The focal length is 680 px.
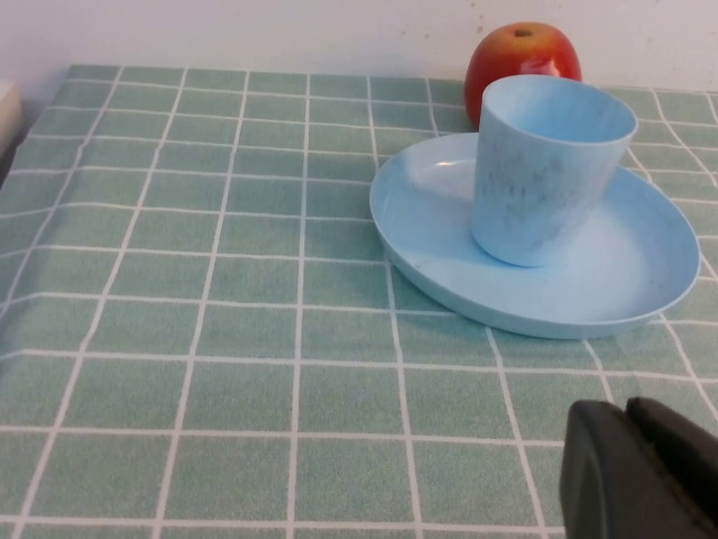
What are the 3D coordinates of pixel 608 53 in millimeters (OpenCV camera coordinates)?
(206, -186, 574)

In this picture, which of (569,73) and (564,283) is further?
(569,73)

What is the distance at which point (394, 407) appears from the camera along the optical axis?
308 mm

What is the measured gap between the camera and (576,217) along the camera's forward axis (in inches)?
14.43

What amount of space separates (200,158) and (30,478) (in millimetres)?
246

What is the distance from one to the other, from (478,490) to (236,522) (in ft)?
0.319

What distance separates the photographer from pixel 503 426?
30.5 centimetres

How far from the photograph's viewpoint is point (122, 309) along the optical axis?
1.127ft

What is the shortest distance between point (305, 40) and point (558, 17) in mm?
203

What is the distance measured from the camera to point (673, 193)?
1.552ft

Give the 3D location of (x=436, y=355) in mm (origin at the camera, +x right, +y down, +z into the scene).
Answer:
(37, 39, 334)

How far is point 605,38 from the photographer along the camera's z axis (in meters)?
0.565

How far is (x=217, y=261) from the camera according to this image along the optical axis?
14.83 inches

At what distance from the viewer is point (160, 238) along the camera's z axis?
1.275 ft

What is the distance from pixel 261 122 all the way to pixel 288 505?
31.1 cm

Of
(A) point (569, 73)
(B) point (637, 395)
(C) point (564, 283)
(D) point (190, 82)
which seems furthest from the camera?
(D) point (190, 82)

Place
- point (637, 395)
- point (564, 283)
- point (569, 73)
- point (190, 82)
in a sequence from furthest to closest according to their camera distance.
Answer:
point (190, 82) > point (569, 73) > point (564, 283) > point (637, 395)

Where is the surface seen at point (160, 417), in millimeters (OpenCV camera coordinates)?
(-86, 61, 295)

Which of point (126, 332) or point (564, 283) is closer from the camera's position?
point (126, 332)

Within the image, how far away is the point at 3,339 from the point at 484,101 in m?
0.264

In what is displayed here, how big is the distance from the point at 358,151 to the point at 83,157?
18.2 cm

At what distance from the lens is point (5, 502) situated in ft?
0.853

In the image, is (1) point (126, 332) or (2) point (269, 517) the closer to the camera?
(2) point (269, 517)
